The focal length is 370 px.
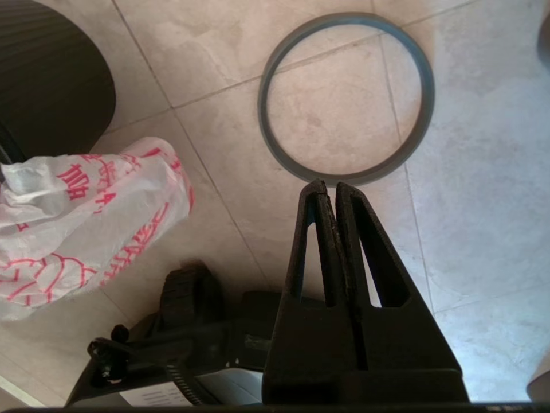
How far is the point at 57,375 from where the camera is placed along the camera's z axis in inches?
34.57

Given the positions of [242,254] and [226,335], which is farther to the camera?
[242,254]

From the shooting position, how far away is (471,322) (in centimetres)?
80.6

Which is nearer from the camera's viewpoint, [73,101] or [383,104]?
[73,101]

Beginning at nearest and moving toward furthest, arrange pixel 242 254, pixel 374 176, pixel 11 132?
pixel 11 132
pixel 374 176
pixel 242 254

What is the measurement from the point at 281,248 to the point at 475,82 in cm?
41.9

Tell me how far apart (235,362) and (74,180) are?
294 mm

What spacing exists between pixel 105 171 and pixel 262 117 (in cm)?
25.3

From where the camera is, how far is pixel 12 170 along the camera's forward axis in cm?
29.1

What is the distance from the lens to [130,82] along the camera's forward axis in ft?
1.703

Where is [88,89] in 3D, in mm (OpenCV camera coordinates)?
(-218, -137, 450)

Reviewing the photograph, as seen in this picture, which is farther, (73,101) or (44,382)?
(44,382)

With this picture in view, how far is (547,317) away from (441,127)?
59.2 cm

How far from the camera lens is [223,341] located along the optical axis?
1.687ft

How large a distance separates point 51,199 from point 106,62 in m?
0.270

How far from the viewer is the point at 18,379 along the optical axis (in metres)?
0.883

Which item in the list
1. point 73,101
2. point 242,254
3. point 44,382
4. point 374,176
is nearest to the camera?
point 73,101

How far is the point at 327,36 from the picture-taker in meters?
0.481

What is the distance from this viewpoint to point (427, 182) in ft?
1.984

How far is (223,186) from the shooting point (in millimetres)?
611

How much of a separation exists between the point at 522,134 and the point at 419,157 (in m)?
0.167

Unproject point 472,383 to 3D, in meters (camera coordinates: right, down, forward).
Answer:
(0.531, 0.475, 0.937)

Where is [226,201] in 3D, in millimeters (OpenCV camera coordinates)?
(-80, -8, 628)
